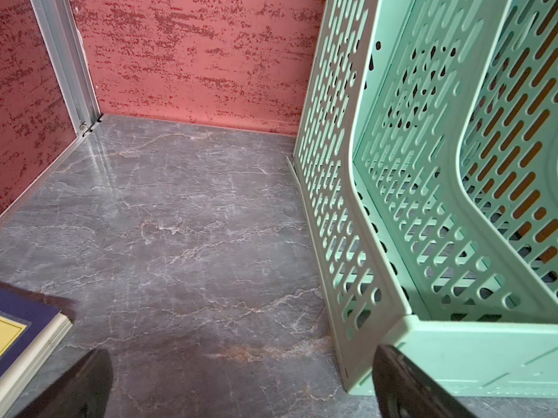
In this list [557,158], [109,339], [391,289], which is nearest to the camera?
[391,289]

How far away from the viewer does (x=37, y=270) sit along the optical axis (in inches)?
8.01

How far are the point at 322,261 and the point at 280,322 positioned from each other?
0.206 ft

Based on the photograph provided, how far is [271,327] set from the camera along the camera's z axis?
0.695 feet

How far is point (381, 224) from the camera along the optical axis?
0.995 feet

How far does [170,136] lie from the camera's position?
1.220 ft

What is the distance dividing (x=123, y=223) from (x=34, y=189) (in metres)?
0.115

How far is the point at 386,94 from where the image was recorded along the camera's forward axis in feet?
1.027

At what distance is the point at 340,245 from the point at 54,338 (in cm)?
20.8

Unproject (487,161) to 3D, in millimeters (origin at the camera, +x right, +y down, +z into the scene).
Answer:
(196, -43, 291)

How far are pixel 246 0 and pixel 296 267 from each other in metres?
0.318

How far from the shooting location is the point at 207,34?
0.365 meters

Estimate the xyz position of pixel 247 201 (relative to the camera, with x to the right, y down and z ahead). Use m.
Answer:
(-0.038, -0.008, 0.306)

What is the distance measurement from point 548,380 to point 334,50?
10.14 inches

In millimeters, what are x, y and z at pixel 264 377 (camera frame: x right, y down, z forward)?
(-11, 107, 187)

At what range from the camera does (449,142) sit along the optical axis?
227 millimetres

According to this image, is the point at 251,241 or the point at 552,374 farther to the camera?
the point at 251,241

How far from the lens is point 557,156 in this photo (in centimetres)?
23.4

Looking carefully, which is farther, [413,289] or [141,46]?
[141,46]

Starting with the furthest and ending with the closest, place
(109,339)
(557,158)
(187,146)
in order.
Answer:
(187,146)
(557,158)
(109,339)

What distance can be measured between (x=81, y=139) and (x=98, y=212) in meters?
0.158

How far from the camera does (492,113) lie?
0.940 feet

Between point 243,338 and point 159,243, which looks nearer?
point 243,338
